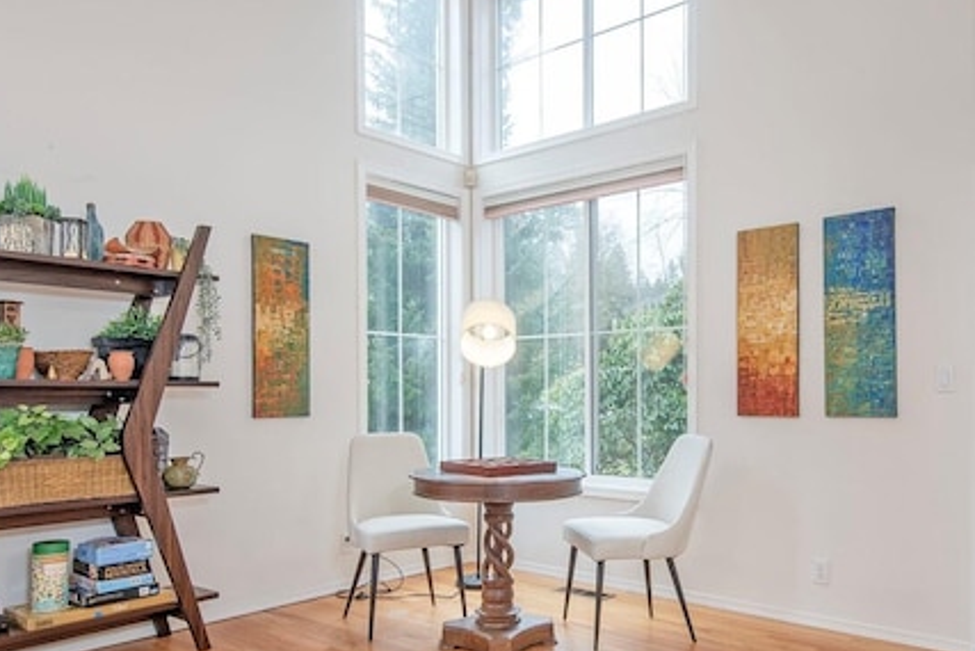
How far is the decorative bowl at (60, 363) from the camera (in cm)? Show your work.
Edges: (34, 362), (90, 362)
Physical span: about 20.8 cm
Span in the image = 90 - 34 = 56 px
Focal length: about 840 px
Distance from the camera = focal length * physical span / span in the image = 840 * 20.8 / 56 = 312.0 cm
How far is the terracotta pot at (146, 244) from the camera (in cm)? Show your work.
Edges: (157, 220), (157, 268)
Physical span: about 18.8 cm
Span in the image = 268 - 220 = 48 px
Distance from the camera = focal length * physical span / span in the image = 840 * 18.8 / 48 = 329.0 cm
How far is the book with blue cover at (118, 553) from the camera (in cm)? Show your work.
Edges: (73, 555), (153, 547)
Physical span: about 31.2 cm
Span in the image = sqrt((153 - 73)^2 + (555 - 547)^2) = 80 px
Distance from the camera = focal length * physical span / span in the image = 840 * 31.2 / 80 = 327.6 cm
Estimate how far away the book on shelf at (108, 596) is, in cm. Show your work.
Edges: (69, 596), (159, 591)
Physical span: about 34.3 cm
Span in the image = sqrt((159 - 69)^2 + (596 - 591)^2) = 90 px
Distance from the camera = focal length * physical span / span in the image = 840 * 34.3 / 90 = 320.1 cm
